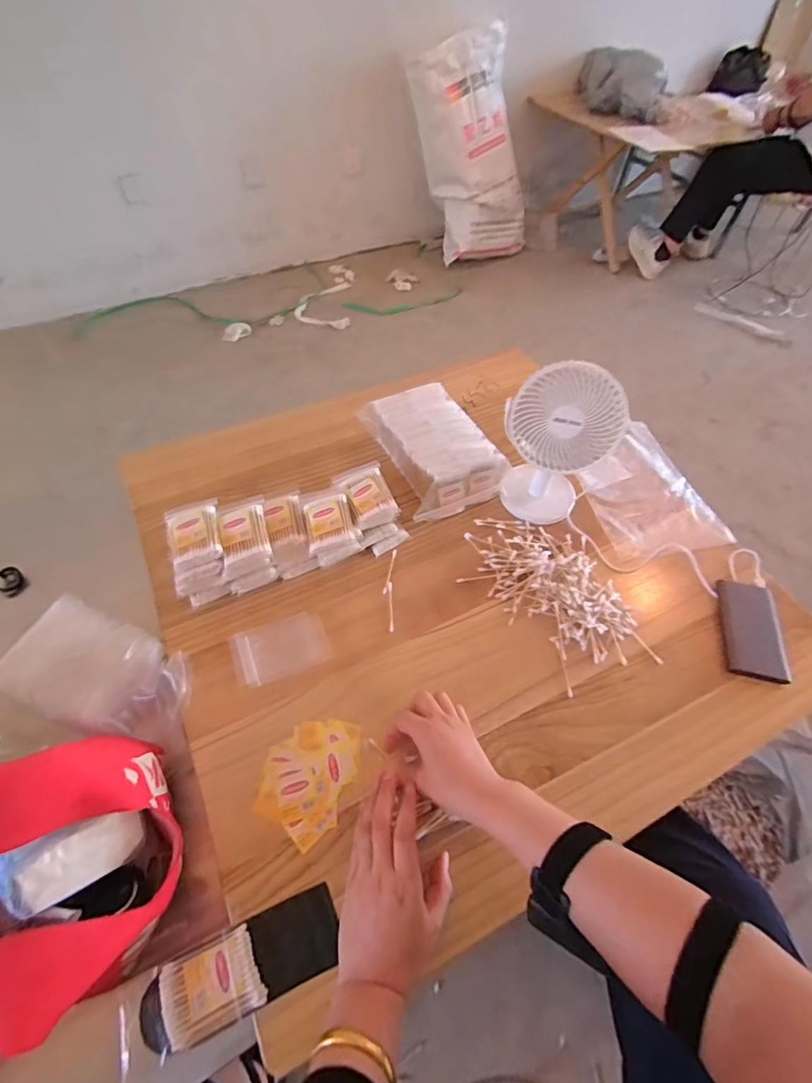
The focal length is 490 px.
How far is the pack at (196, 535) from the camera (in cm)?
59.5
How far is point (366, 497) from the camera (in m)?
0.640
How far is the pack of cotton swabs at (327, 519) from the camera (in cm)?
62.6
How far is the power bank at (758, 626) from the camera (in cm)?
63.6
